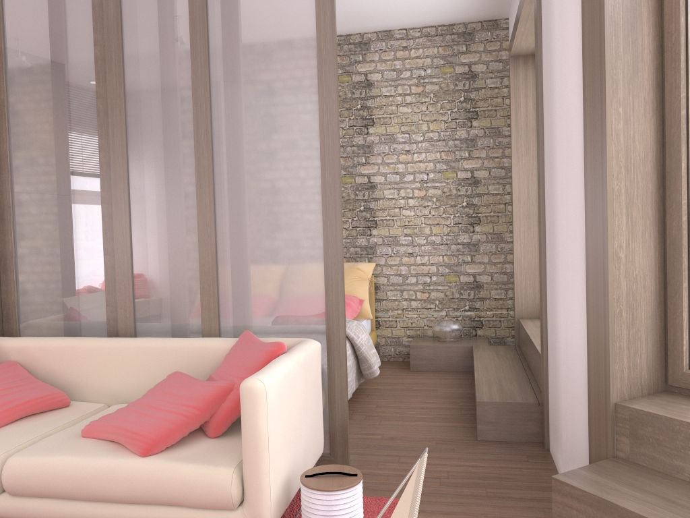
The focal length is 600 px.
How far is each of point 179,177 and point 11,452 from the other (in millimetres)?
1589

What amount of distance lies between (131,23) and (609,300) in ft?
9.46

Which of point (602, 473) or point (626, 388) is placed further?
point (626, 388)

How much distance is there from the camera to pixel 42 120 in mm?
3526

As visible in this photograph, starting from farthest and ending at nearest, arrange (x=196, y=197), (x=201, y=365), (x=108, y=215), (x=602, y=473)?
(x=108, y=215) > (x=196, y=197) > (x=201, y=365) > (x=602, y=473)

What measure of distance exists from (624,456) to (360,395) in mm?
2360

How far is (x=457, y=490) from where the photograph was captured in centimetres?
291

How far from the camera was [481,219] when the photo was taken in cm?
572

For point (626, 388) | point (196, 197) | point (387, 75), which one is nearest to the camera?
point (626, 388)

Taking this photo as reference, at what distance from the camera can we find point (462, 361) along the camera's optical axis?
538 centimetres

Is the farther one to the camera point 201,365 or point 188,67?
point 188,67

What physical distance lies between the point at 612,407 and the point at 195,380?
186 cm

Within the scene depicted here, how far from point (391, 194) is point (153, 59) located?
119 inches

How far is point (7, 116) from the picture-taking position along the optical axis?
11.7 feet

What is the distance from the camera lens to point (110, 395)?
10.2 ft

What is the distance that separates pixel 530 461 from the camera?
3.24 meters

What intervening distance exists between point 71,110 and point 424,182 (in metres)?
3.32

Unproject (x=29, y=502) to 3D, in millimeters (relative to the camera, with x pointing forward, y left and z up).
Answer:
(2332, 1232, -948)

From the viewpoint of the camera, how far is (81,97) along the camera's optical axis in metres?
3.47

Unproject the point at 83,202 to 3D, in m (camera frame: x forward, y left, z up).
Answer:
(3.50, 1.53, 0.33)

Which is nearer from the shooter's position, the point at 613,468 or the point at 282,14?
the point at 613,468

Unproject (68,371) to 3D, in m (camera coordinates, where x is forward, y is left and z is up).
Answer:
(3.17, 1.47, -0.60)

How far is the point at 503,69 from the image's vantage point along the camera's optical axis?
5.62 meters
